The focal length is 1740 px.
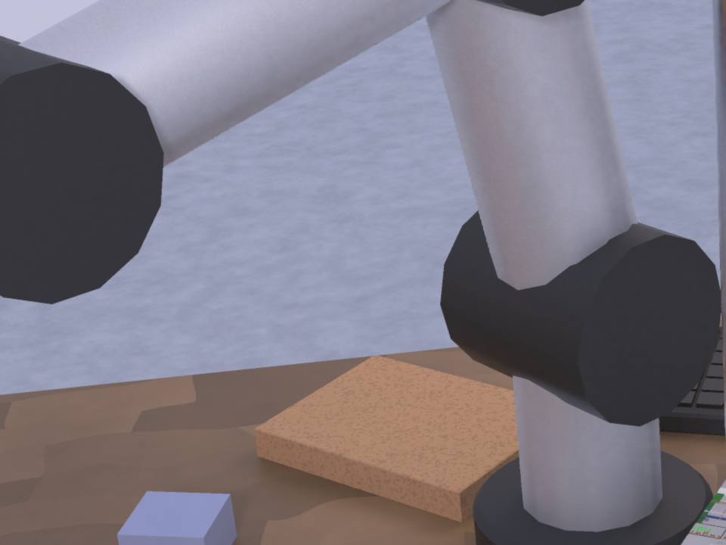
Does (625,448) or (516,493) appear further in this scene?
(516,493)

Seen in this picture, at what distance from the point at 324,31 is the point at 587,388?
225 millimetres

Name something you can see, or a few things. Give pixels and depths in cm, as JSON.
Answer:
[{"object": "block", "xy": [180, 520], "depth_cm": 98.3}]

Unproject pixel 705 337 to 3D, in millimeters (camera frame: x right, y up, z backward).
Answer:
(173, -33, -884)

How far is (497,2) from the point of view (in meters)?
0.755

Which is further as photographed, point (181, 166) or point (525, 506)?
point (181, 166)

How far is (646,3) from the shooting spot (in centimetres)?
514.7

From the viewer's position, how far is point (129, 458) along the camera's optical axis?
44.08 inches

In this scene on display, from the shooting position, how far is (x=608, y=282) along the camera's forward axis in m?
0.832

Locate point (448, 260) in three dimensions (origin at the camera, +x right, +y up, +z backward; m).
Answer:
(0.044, 0.007, -0.910)

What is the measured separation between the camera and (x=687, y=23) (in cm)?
490.1

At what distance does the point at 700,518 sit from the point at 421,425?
25.8cm

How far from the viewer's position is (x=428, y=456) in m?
1.036

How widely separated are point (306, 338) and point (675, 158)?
111.5 cm

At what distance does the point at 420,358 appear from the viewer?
1.211 m

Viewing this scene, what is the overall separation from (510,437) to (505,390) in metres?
0.063

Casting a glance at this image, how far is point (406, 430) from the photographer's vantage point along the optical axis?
1.070m

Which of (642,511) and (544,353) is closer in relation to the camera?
(544,353)
